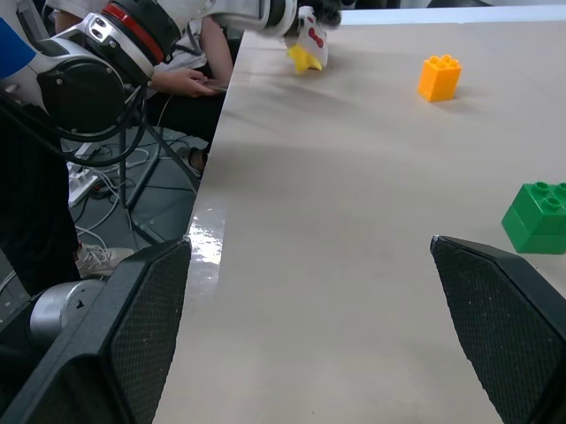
[request] Estimate depth: the point at (244, 276).
[reply] 0.229 metres
[request] The point at (47, 224) or the point at (117, 58), which one's closer?
[reply] the point at (117, 58)
[request] What's the 3D distance the point at (409, 111) to the point at (359, 76)?
[reply] 0.105 metres
[request] What's the z-distance of the point at (409, 111) from the camera?
[reply] 0.382 metres
